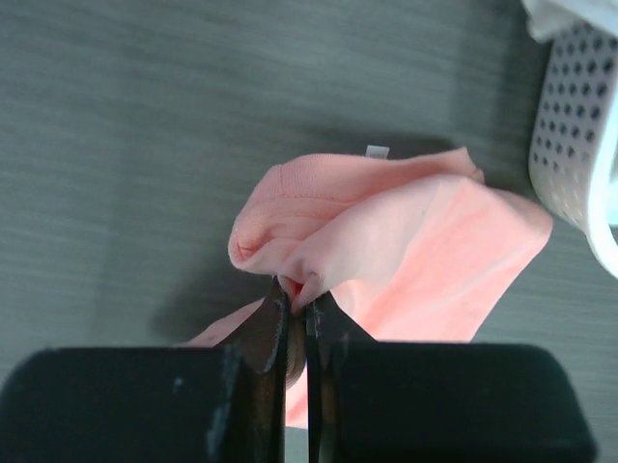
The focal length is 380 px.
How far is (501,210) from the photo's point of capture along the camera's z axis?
243 millimetres

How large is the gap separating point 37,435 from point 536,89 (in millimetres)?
315

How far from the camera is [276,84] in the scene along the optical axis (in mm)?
236

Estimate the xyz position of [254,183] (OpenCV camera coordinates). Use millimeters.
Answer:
(-37, -33, 254)

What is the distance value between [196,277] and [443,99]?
210 millimetres

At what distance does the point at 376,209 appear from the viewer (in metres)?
0.176

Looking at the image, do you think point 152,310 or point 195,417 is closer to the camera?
point 195,417

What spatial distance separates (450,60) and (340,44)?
0.244 ft

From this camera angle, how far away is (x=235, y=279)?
10.74 inches

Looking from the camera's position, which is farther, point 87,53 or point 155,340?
point 155,340

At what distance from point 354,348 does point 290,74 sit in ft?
0.753

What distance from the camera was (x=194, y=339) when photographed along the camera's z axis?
0.276m

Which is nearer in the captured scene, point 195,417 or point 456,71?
point 195,417

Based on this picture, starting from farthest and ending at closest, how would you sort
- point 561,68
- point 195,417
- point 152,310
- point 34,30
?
point 152,310, point 561,68, point 34,30, point 195,417

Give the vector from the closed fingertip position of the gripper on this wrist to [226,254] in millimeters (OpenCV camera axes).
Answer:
(-55, -4, 117)

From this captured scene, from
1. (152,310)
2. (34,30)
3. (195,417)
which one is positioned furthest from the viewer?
(152,310)

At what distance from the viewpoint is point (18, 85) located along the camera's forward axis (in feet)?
0.709

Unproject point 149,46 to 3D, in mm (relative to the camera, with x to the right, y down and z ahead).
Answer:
(-94, -109, 220)

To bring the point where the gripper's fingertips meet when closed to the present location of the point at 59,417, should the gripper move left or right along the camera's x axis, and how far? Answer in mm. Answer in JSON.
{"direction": "left", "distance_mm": 17}

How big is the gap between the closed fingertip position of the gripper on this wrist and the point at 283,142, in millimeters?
126

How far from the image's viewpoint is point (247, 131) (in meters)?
0.242

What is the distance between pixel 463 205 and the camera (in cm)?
23.2

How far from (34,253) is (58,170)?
60 mm

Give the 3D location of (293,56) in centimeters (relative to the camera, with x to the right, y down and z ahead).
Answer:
(-1.0, -10.9, 23.2)

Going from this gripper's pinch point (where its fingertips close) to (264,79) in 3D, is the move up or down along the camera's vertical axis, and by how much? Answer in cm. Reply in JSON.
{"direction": "up", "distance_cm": 11.4}

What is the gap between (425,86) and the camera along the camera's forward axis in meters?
0.250

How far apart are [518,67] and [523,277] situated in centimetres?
16.3
